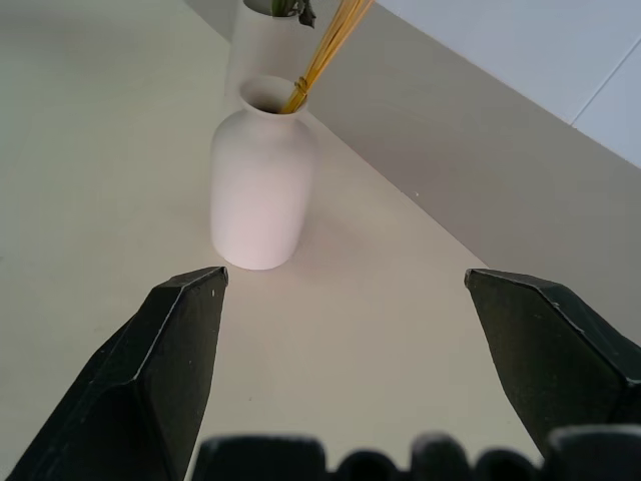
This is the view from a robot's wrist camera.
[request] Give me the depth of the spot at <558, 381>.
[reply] 6.9 centimetres.
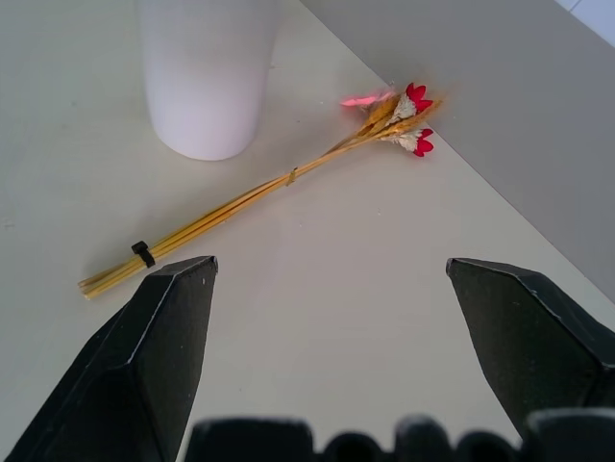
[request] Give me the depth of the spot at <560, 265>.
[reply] 34.1 centimetres.
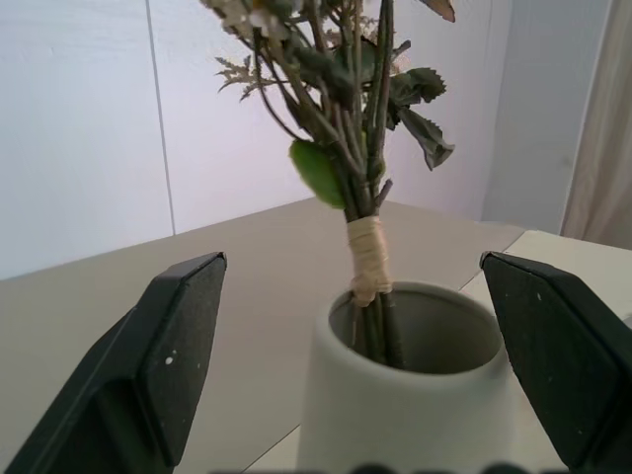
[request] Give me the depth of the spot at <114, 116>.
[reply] 49.9 centimetres.
